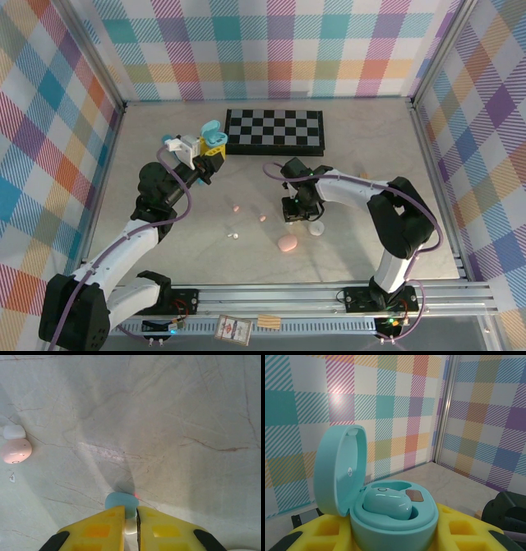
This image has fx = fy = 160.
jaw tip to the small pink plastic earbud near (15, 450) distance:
8.4 centimeters
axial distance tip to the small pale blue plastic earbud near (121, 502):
1.1 centimeters
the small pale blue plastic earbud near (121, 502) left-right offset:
left by 0.6 centimeters
